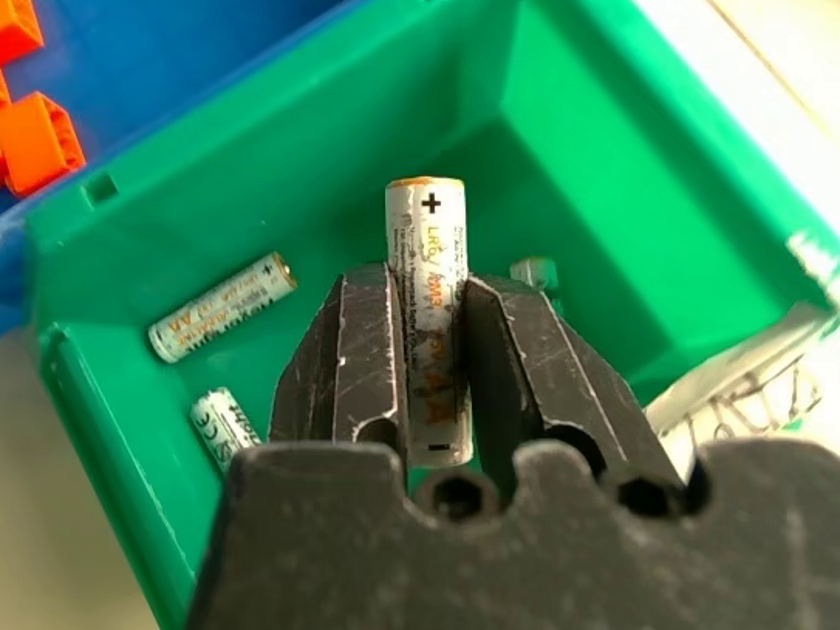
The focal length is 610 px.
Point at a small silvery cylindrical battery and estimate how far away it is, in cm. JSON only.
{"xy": [265, 280], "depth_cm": 20.7}
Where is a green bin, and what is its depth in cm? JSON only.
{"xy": [500, 68], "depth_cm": 18.8}
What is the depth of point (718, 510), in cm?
5.3
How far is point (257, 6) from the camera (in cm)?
24.9
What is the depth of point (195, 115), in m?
0.144
